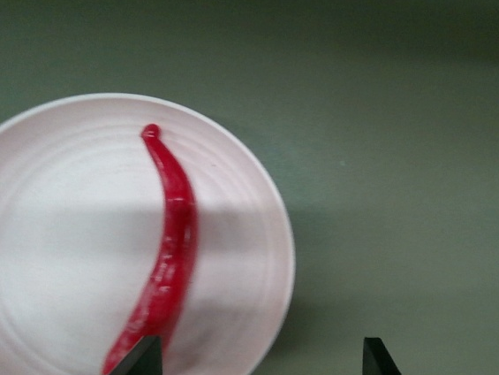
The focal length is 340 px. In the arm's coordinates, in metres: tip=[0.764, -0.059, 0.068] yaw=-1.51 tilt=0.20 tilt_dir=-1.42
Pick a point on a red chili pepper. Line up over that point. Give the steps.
Red chili pepper: pixel (155, 314)
Spot straight below the gripper: (252, 305)
Offset right in the picture ≈ -0.060 m
Offset up in the picture ≈ -0.003 m
Picture right, in the arm's axes = (cos(yaw), sin(yaw)) = (cos(-1.51), sin(-1.51)) = (0.061, -0.998)
Picture up, in the arm's axes = (-sin(yaw), cos(yaw)) = (0.998, 0.061)
Move = offset right × picture right + offset up × picture up = -0.060 × (0.061, -0.998) + (-0.003) × (0.998, 0.061) = (-0.007, 0.060) m
New position = tip + move = (0.764, -0.059) + (-0.007, 0.060) = (0.757, 0.001) m
Distance to move = √((-0.007)² + 0.060²) = 0.060 m
Lined up already (within 0.02 m)? 0.060 ≥ 0.02, so no
